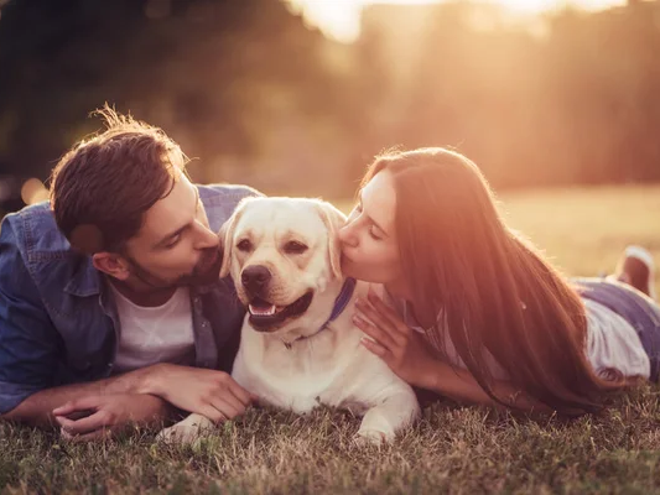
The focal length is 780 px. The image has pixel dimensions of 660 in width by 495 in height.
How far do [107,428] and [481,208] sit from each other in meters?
1.77

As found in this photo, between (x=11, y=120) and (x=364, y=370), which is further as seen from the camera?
(x=11, y=120)

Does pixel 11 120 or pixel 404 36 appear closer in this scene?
pixel 11 120

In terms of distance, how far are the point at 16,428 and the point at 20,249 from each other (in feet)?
2.56

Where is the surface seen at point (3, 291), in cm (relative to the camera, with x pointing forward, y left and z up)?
(341, 145, -20)

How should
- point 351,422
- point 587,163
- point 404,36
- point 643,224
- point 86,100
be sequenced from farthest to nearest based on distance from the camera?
1. point 404,36
2. point 587,163
3. point 86,100
4. point 643,224
5. point 351,422

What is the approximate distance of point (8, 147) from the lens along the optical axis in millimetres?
19779

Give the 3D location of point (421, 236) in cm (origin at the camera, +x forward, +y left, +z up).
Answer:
(308, -36, 4)

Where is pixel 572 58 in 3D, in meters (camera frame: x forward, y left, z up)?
(23.37, -7.26, 5.65)

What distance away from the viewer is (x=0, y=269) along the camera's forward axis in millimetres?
3428

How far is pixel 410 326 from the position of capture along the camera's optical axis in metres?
3.48

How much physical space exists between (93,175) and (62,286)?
0.61 meters

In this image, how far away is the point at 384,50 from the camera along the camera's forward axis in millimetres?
25153

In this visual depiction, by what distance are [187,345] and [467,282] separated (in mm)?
1385

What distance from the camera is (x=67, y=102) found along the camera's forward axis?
17609 mm

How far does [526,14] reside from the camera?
25646 mm

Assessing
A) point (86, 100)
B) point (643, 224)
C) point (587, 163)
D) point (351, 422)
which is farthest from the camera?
point (587, 163)

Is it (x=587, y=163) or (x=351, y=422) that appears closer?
(x=351, y=422)

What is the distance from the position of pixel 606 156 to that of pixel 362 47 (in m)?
8.16

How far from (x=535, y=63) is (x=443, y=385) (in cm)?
2245

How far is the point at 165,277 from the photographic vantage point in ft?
11.0

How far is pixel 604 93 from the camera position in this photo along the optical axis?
22.6 metres

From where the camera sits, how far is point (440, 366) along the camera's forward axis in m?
3.38
